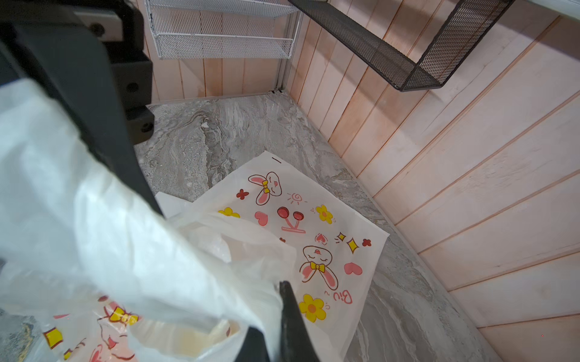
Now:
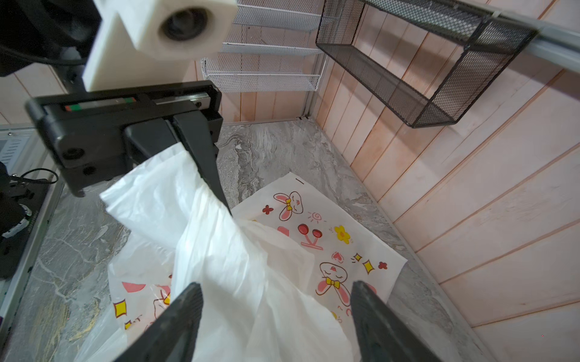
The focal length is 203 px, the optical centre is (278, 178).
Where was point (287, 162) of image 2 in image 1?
[261, 140]
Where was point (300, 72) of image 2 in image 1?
[270, 36]
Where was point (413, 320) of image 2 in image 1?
[398, 293]
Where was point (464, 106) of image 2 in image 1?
[450, 68]
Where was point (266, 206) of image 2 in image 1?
[241, 191]
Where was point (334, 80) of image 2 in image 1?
[309, 46]
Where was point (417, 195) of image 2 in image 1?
[397, 167]
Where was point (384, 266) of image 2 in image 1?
[368, 243]
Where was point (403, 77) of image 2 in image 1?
[384, 38]
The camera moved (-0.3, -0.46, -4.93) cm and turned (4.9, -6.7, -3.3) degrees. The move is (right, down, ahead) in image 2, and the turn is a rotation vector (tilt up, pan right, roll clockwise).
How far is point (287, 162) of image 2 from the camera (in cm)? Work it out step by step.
In image 1: (261, 140)
Lens distortion: small
With the camera's turn undone = (261, 140) rotated by (-4.9, 6.7, 3.3) degrees = (287, 158)
Disparity in y = 158 - 162 = -4 px, too small to triangulate
Estimated depth ≈ 59.4 cm
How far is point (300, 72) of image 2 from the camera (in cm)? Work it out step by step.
In image 1: (270, 36)
Lens distortion: small, but non-square pixels can throw off triangulation
Estimated depth ≈ 60.3 cm
